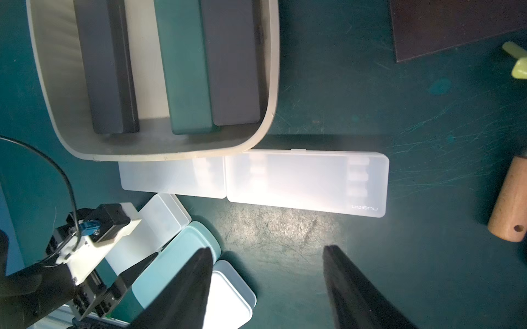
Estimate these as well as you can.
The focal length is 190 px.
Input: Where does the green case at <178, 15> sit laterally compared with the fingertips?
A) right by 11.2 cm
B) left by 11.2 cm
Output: B
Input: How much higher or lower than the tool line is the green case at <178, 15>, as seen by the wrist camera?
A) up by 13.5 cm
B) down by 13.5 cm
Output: A
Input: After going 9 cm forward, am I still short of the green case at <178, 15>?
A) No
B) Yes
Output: B
